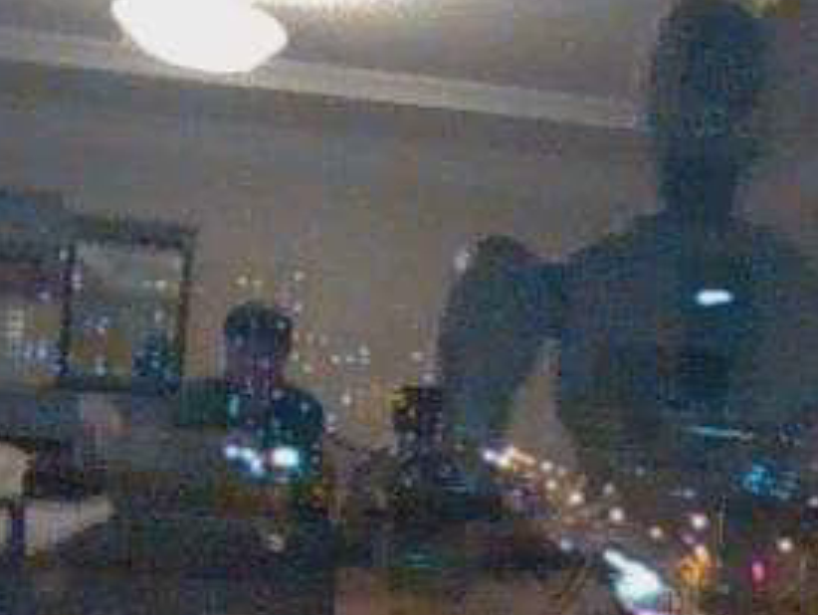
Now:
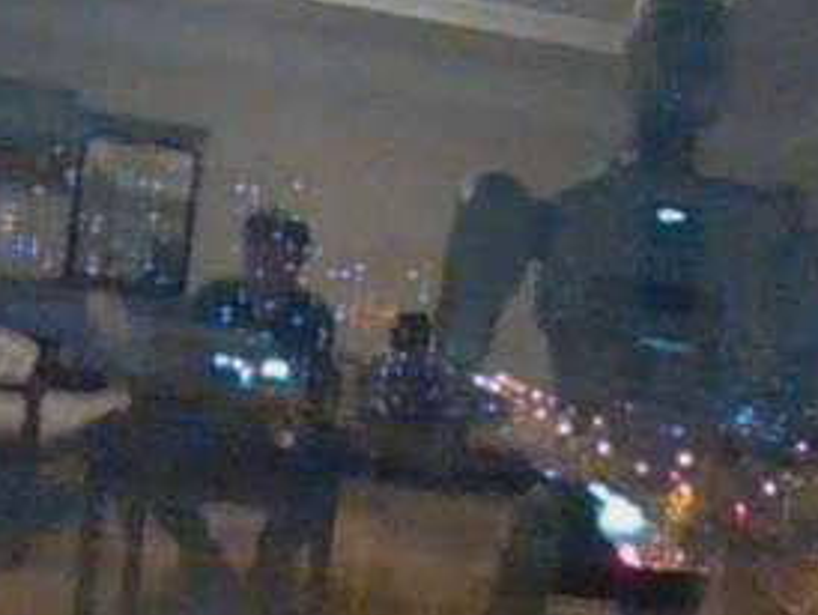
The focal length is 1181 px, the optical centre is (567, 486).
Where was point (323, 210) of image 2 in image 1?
[324, 298]
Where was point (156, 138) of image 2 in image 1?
[145, 238]
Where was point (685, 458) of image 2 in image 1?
[698, 520]
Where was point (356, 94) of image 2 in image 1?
[342, 180]
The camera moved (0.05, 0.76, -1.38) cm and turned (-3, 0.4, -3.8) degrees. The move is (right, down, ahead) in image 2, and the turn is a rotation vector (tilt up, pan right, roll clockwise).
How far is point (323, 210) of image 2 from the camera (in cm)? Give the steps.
Match in image 1: (324, 298)
Lens distortion: small
Corrected for the turn = (324, 298) rotated by (3, -0.4, 3.8) degrees = (328, 218)
Parallax in y = 218 - 210 = 8 px, too small to triangulate
Estimated depth ~ 64.9 cm
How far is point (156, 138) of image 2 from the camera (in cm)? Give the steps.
Match in image 1: (145, 238)
Lens distortion: small
Corrected for the turn = (145, 238) rotated by (3, -0.4, 3.8) degrees = (150, 144)
Parallax in x = 150 - 156 = -6 px, too small to triangulate
Estimated depth ~ 63.5 cm
